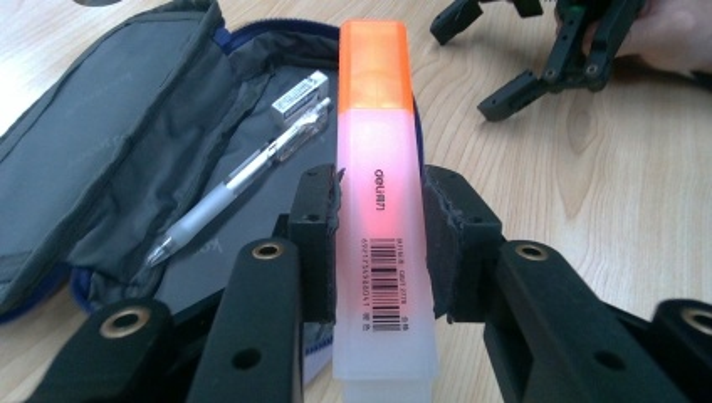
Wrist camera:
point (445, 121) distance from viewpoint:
26.2 centimeters
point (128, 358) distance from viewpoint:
5.2 centimeters
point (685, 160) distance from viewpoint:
25.5 centimeters
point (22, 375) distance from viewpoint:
16.4 centimeters
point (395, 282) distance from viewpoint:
9.4 centimeters
